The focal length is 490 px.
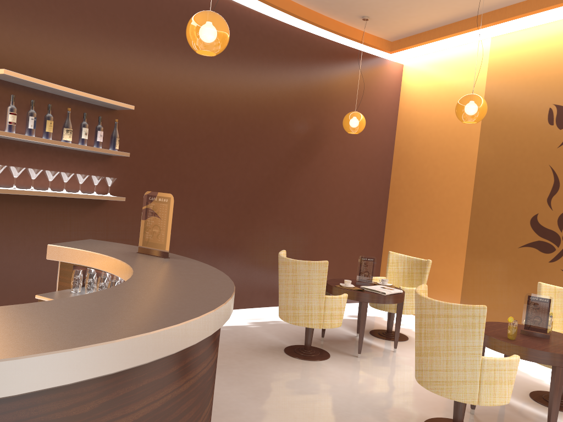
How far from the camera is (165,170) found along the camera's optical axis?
17.3 feet

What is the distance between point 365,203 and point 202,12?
4.59 metres

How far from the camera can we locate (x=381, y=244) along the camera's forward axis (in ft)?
24.8

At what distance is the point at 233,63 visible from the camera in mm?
5796

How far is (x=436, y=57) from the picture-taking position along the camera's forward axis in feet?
22.8

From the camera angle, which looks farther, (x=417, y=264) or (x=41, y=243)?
(x=417, y=264)

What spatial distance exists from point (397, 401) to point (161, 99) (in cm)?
371

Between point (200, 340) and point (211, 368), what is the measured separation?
411 mm

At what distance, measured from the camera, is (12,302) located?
4.05m

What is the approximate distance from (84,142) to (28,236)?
3.06ft

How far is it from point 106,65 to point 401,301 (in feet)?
12.5

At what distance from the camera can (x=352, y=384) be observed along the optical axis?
428cm

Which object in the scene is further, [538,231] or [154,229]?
[538,231]

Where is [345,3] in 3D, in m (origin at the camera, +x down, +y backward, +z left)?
(-2.53, -5.94, -0.77)

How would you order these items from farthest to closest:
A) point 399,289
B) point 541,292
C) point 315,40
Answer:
1. point 315,40
2. point 399,289
3. point 541,292

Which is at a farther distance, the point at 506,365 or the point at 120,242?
the point at 120,242

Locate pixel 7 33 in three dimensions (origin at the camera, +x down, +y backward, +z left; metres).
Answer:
(-1.38, -3.77, 2.12)

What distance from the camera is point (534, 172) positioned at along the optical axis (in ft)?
18.3

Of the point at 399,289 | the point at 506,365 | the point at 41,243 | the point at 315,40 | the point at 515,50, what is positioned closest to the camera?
the point at 506,365

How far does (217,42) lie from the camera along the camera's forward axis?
327 centimetres

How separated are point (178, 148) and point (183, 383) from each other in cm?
385

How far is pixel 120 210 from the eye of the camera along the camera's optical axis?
192 inches

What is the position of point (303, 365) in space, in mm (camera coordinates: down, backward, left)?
(1470, -4647, -212)
